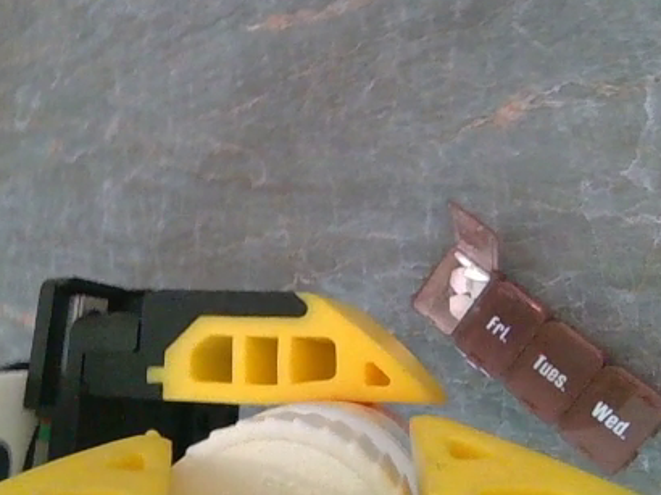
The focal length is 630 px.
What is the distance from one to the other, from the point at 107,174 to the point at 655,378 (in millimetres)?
386

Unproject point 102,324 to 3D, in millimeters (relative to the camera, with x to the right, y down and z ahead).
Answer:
(-56, 19, 152)

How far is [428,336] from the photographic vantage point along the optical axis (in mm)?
332

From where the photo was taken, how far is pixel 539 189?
0.304 meters

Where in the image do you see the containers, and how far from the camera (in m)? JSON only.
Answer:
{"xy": [539, 353], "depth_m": 0.280}

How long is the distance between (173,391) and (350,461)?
0.233ft

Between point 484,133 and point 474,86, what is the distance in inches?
0.99

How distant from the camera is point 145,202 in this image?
452 mm

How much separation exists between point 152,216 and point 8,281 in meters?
0.191

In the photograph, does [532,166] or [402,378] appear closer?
[402,378]

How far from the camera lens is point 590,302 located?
11.46 inches

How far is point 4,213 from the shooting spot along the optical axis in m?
0.552

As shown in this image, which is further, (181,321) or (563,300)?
(563,300)

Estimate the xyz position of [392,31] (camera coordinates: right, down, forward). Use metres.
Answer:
(0.035, -0.121, 0.348)

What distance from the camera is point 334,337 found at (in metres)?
0.144

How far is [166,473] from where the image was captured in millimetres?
76

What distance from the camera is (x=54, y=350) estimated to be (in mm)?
160

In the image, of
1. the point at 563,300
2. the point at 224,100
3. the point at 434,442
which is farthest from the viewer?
the point at 224,100
